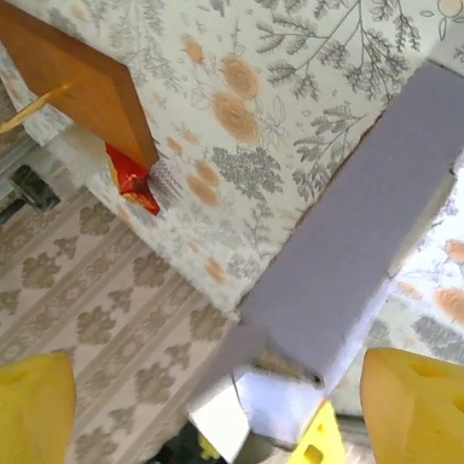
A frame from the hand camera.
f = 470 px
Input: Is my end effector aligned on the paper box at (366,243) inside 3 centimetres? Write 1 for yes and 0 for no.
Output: 0
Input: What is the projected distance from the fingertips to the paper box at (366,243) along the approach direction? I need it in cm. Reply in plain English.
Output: 5.9 centimetres ahead.
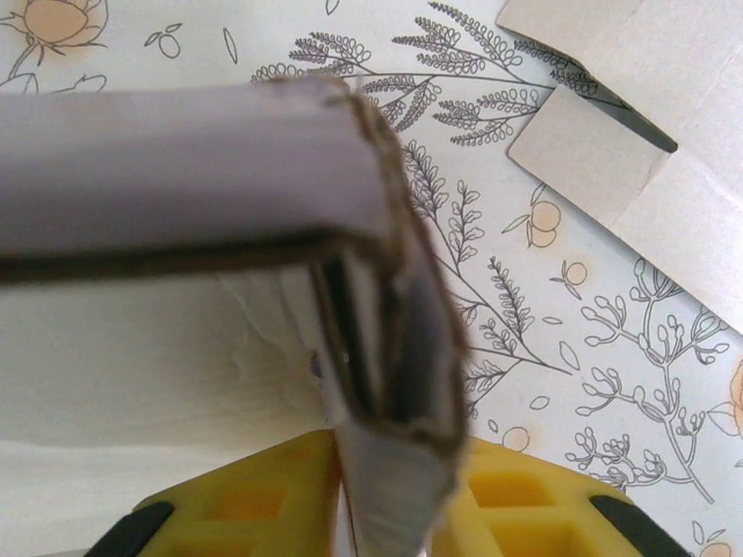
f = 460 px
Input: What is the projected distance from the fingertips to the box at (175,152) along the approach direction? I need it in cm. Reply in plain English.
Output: 2.7 centimetres ahead.
